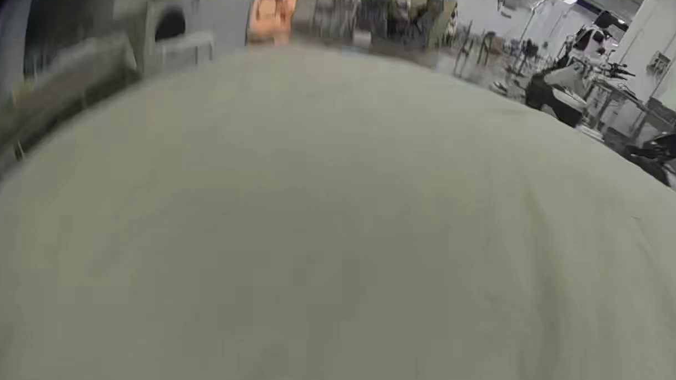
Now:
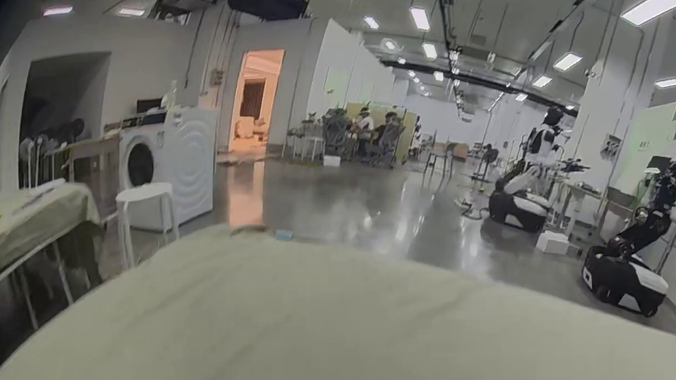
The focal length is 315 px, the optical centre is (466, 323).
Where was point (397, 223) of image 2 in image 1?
hidden
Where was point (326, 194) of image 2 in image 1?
hidden
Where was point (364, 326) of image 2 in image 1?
[450, 92]
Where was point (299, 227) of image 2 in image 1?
hidden
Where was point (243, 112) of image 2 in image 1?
out of view
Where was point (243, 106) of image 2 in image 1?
out of view
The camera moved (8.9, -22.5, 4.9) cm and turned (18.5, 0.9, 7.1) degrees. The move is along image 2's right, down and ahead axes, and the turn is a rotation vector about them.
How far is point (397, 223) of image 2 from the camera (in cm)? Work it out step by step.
In image 1: hidden, so can't triangulate
Estimated depth ≈ 275.2 cm
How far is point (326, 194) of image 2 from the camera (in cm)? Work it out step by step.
In image 1: hidden, so can't triangulate
Estimated depth ≈ 312.1 cm
